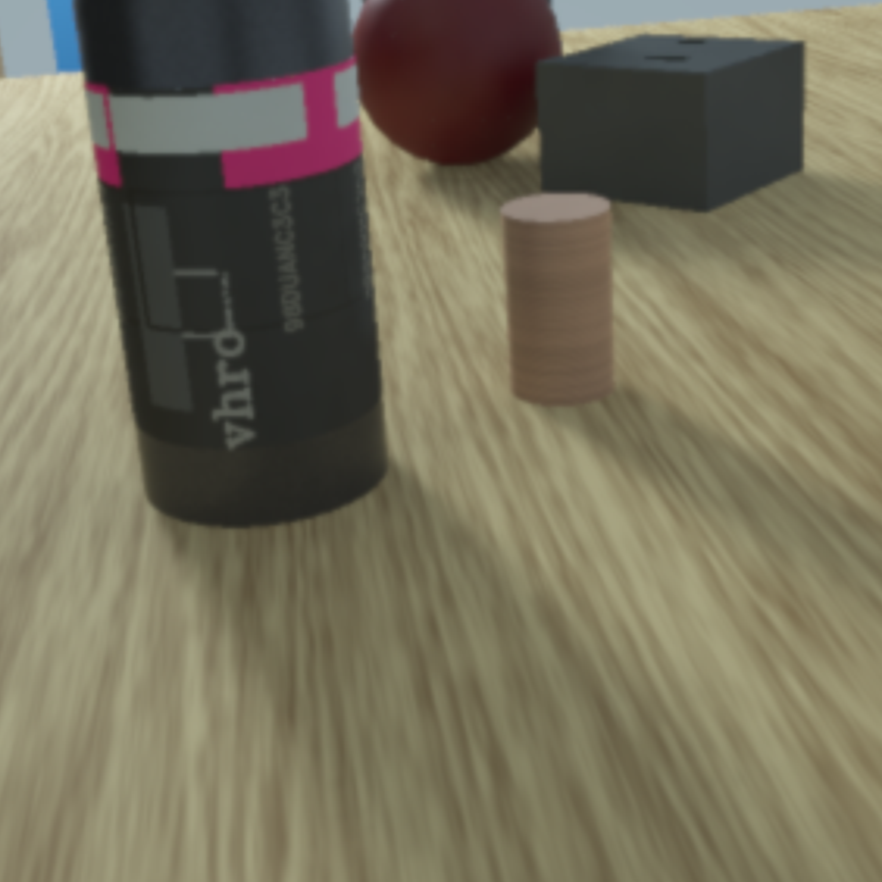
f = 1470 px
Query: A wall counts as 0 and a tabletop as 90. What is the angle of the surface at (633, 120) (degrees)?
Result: 0°
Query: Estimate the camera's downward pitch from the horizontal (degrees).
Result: 23°
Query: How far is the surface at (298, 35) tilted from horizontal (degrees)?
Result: 90°
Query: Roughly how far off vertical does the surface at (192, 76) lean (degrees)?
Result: 1°
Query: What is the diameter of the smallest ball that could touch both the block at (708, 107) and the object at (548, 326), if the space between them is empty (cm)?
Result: 13 cm
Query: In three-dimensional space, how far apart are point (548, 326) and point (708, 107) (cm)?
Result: 15 cm
